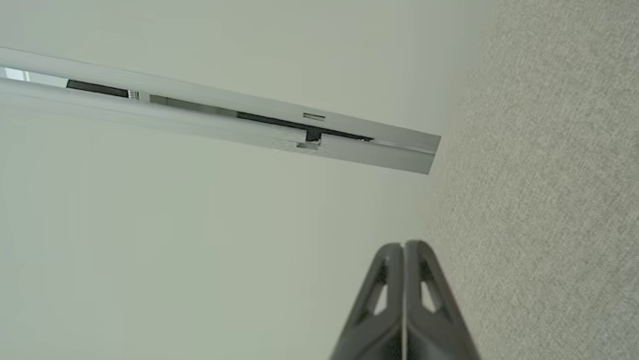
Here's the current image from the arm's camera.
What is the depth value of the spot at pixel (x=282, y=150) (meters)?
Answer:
Around 0.800 m.
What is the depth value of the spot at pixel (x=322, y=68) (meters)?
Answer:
Around 0.735 m.
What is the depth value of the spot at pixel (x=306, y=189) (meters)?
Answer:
Around 0.833 m.
